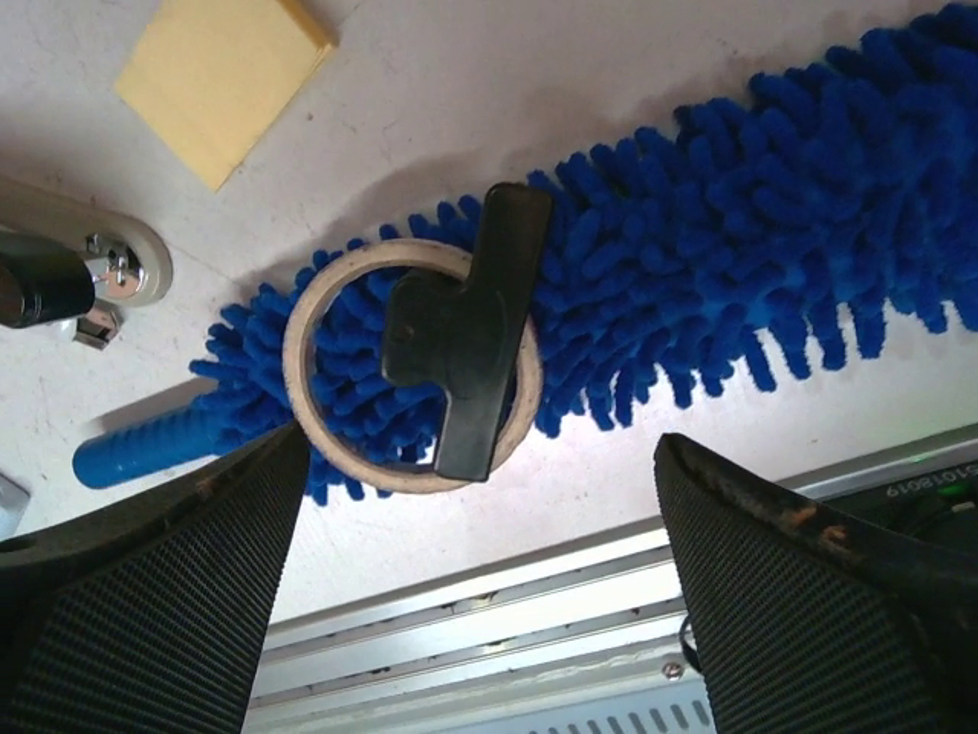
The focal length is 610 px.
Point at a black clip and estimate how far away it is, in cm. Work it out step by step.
Pixel: (453, 332)
Opposite edges: (387, 307), (519, 339)
Span in pixels = √((519 - 387)² + (339 - 307)²) = 136 px
Actual span ≈ 4.3 cm
Distance from the camera = focal length × actual span / span in pixels = 610 × 4.3 / 136 = 19.3 cm
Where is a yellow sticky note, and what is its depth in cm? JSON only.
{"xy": [216, 68], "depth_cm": 21.4}
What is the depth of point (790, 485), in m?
0.249
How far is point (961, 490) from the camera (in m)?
0.226
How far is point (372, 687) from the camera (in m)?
0.333
